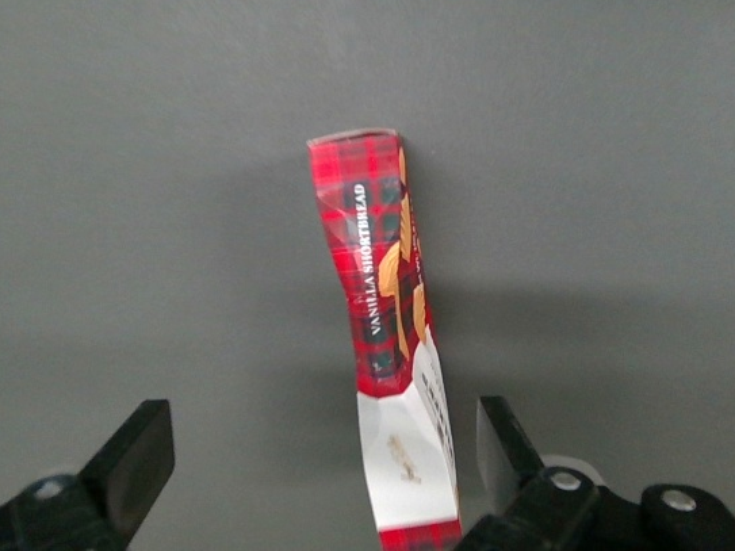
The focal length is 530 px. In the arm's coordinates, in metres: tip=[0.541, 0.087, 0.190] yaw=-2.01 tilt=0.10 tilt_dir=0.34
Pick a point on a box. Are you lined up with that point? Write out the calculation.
Box: at (383, 295)
Spot straight below the gripper: (347, 321)
Error right in the picture ≈ 0.017 m
Error up in the picture ≈ 0.013 m
Picture right, in the arm's axes = (cos(yaw), sin(yaw)) = (cos(-2.01), sin(-2.01)) = (-0.425, -0.905)
Picture up, in the arm's axes = (-sin(yaw), cos(yaw)) = (0.905, -0.425)
Move = error right · picture right + error up · picture up = 0.017 · (-0.425, -0.905) + 0.013 · (0.905, -0.425) = (0.005, -0.021) m
New position = tip + move = (0.541, 0.087) + (0.005, -0.021) = (0.546, 0.066) m
Distance to move = √(0.005² + (-0.021)²) = 0.022 m
Lined up (within 0.02 m)? 0.022 ≥ 0.02, so no
